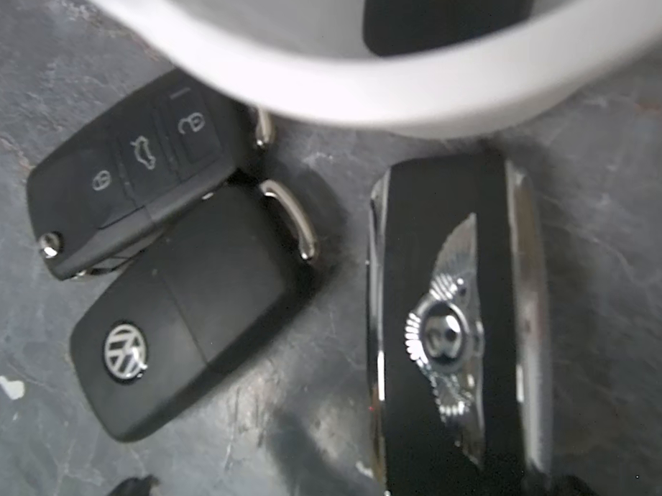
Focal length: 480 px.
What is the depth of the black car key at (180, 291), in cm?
11.1
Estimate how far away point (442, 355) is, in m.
0.09
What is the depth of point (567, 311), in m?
0.10
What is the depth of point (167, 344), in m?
0.11
